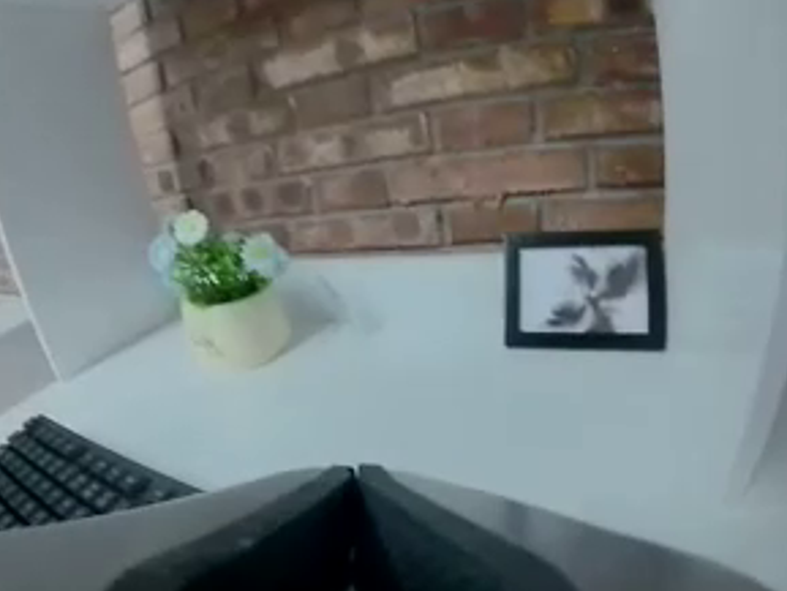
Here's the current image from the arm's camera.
Input: How much is the width of the plant at [211, 268] (centimetres)? No need to be exact.
Output: 8cm.
Input: Which is closer: the keyboard at [47, 475], the plant at [211, 268]?
Output: The keyboard.
